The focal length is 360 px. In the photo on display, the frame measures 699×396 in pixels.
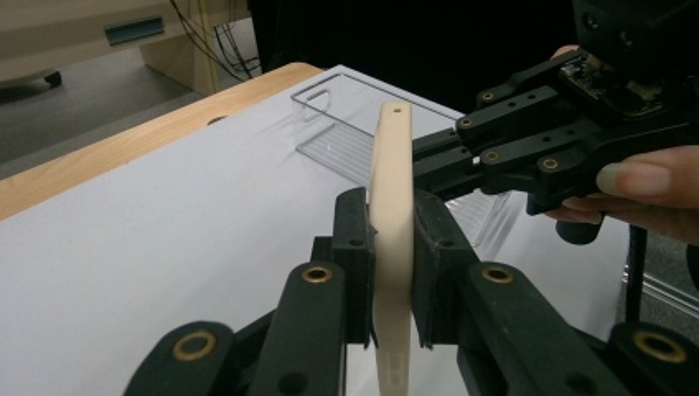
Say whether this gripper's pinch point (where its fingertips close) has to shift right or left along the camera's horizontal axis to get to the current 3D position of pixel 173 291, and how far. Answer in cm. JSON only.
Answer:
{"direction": "left", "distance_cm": 15.8}

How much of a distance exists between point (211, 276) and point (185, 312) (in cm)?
3.7

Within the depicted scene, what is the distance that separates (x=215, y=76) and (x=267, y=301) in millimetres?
1593

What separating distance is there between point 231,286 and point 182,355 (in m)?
0.27

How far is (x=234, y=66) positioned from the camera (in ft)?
5.89

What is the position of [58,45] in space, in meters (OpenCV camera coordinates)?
(-0.944, -0.494, 1.149)

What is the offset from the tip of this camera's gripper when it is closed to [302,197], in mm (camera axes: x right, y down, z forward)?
(-62, -8, 281)

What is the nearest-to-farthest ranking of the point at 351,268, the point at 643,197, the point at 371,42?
the point at 351,268 < the point at 643,197 < the point at 371,42

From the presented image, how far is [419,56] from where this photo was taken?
44.55 inches

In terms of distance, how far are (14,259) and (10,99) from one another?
1806 millimetres

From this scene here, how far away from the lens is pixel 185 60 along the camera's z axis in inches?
65.50

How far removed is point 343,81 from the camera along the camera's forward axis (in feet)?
1.99

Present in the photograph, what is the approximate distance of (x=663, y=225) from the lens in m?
0.19

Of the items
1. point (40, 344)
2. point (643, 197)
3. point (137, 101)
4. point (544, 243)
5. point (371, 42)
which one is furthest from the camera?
point (137, 101)

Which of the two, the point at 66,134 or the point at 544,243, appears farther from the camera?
the point at 66,134

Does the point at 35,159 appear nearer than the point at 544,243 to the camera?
No

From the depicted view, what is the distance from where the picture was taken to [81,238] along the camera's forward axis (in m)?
0.33

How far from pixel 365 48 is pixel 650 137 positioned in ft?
4.09

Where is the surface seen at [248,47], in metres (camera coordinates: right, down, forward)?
(-0.521, -0.771, 1.820)

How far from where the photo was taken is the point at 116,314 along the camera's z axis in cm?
28.0

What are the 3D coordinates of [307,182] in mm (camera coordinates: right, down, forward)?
(-49, -18, 413)

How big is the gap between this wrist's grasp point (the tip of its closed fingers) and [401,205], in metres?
0.03

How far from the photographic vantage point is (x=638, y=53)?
0.437ft

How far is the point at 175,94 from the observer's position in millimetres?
1714

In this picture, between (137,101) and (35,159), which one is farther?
(137,101)

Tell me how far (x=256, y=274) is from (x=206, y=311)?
49 millimetres

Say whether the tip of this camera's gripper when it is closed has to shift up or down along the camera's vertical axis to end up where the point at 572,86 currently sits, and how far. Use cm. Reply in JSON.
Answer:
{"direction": "up", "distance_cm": 5.8}
